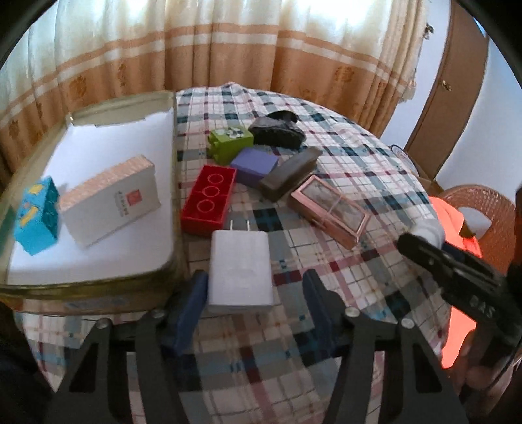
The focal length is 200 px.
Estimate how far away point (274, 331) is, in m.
0.112
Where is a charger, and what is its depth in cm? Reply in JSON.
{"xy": [240, 276], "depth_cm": 10.8}
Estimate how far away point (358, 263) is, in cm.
15.0
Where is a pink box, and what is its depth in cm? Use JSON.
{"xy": [323, 205], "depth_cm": 16.6}
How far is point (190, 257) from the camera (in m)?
0.140
